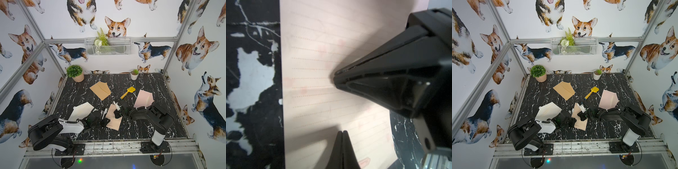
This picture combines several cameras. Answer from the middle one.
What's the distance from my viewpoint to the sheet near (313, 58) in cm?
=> 9.1cm
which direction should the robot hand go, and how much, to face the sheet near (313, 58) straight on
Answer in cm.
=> 2.9cm to the left; 6.6cm up
